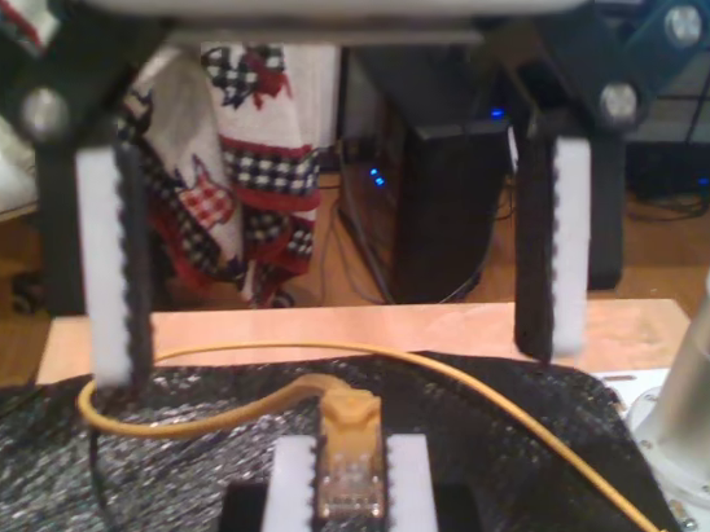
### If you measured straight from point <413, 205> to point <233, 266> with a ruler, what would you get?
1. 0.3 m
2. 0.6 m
2. 0.6 m

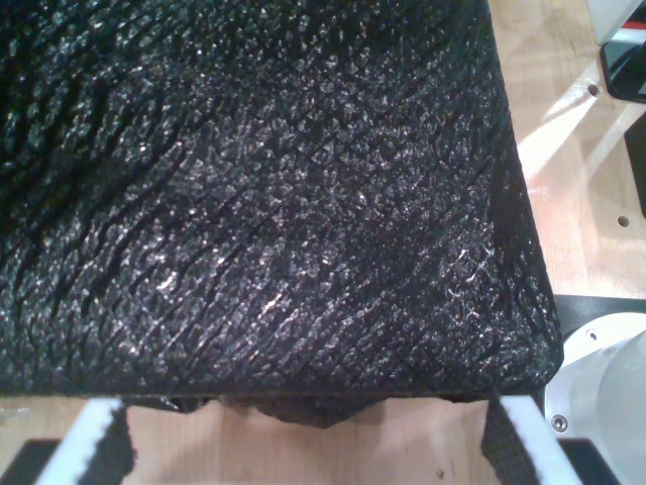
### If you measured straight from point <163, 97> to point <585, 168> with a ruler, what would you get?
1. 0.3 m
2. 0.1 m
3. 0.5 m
1. 0.3 m

